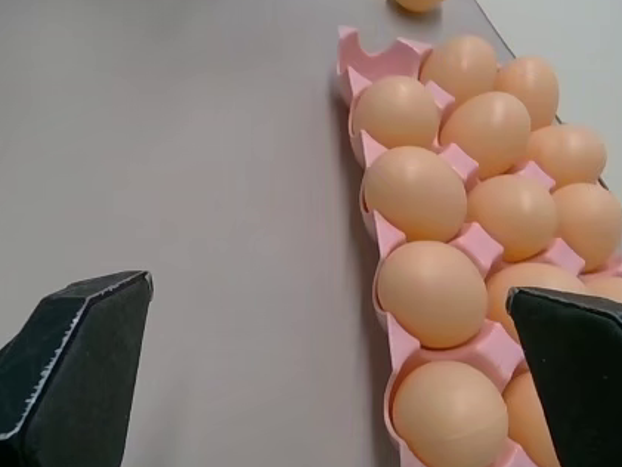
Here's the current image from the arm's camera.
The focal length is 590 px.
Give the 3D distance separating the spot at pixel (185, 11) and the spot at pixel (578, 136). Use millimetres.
218 mm
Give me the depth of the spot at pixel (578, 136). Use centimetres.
About 30.1 cm.
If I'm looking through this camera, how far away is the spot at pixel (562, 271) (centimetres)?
Around 24.2 cm.
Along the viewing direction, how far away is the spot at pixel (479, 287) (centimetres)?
Depth: 22.1 cm.
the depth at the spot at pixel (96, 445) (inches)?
About 2.9 in from the camera.
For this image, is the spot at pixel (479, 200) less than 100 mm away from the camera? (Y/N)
N
